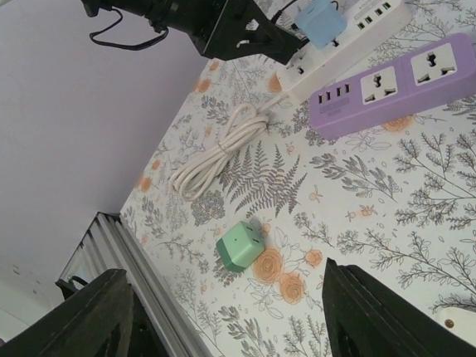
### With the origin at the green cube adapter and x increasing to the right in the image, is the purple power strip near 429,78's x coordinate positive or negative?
positive

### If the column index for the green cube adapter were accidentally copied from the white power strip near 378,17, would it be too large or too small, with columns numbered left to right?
too large

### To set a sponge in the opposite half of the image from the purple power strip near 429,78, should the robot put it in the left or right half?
left

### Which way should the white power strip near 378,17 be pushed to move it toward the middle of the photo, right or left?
left

